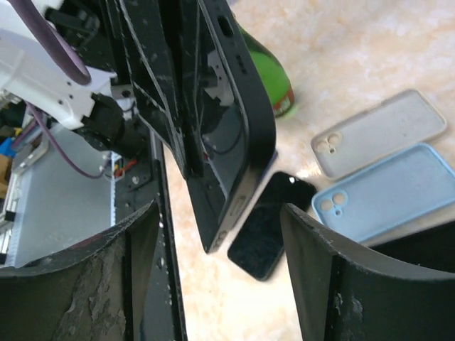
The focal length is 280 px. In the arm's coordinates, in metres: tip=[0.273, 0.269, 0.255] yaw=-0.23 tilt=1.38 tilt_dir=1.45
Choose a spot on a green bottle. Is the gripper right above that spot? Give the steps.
Green bottle: pixel (275, 79)
Spot straight below the gripper: (316, 270)
Gap right in the picture ≈ -0.005 m
Gap up in the picture ≈ 0.244 m
Picture right, in the arm's axes = (cos(yaw), sin(yaw)) = (cos(-0.23), sin(-0.23)) = (0.974, -0.228)
Picture up, in the arm's axes = (-sin(yaw), cos(yaw)) = (0.228, 0.974)
Move = gap right · picture right + gap up · picture up = -0.005 · (0.974, -0.228) + 0.244 · (0.228, 0.974) = (0.051, 0.239) m
New position = tip + move = (0.273, 0.269) + (0.051, 0.239) = (0.324, 0.508) m
Length of the move = √(0.051² + 0.239²) = 0.244 m
Lined up (within 0.02 m)? 0.244 ≥ 0.02, so no
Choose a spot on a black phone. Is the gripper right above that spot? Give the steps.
Black phone: pixel (257, 250)
Spot straight below the gripper: (316, 270)
Gap right in the picture ≈ -0.074 m
Gap up in the picture ≈ 0.030 m
Picture right, in the arm's axes = (cos(yaw), sin(yaw)) = (cos(-0.23), sin(-0.23)) = (0.974, -0.228)
Picture up, in the arm's axes = (-sin(yaw), cos(yaw)) = (0.228, 0.974)
Move = gap right · picture right + gap up · picture up = -0.074 · (0.974, -0.228) + 0.030 · (0.228, 0.974) = (-0.065, 0.046) m
New position = tip + move = (0.273, 0.269) + (-0.065, 0.046) = (0.208, 0.315) m
Length of the move = √((-0.065)² + 0.046²) = 0.080 m
Lined up (within 0.02 m)? 0.080 ≥ 0.02, so no
